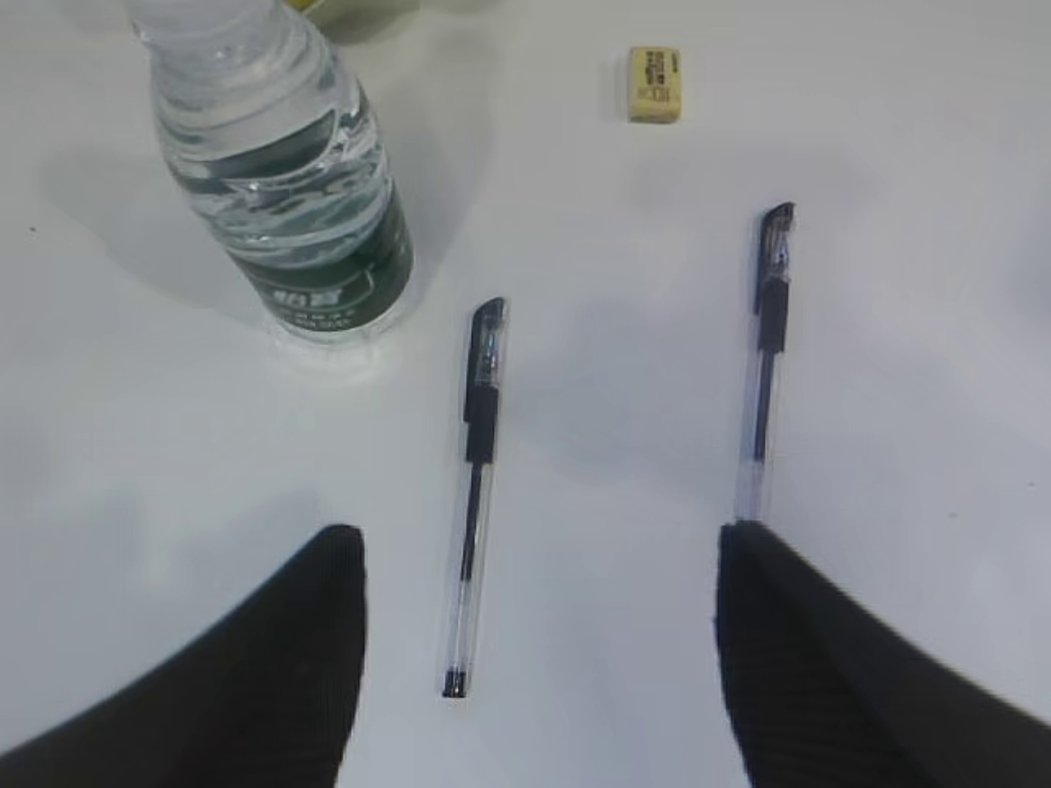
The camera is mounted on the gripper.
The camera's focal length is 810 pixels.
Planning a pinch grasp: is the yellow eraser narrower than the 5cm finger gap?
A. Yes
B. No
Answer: A
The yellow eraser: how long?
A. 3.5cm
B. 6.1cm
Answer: A
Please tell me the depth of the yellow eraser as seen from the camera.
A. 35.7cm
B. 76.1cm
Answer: A
